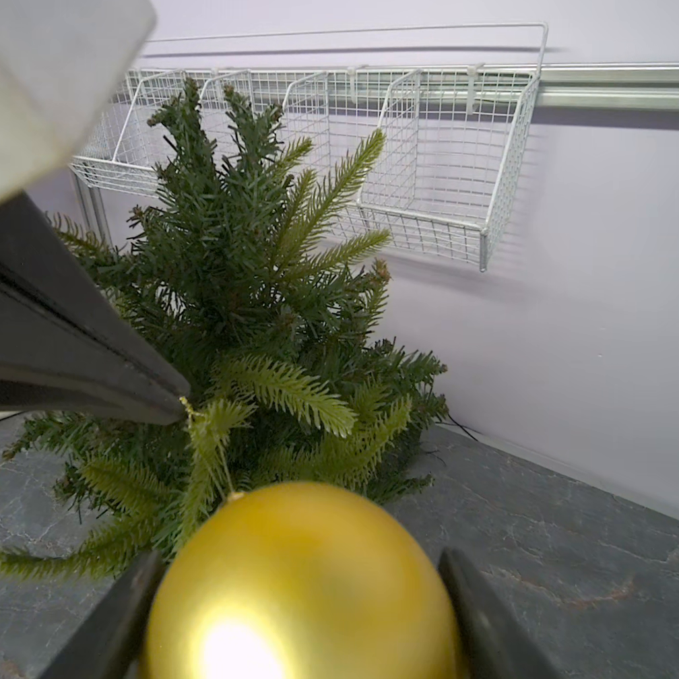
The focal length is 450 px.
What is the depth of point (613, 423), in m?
0.50
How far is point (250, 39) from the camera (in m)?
0.56
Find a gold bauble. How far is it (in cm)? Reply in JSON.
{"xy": [306, 640], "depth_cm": 6.8}
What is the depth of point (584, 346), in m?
0.49
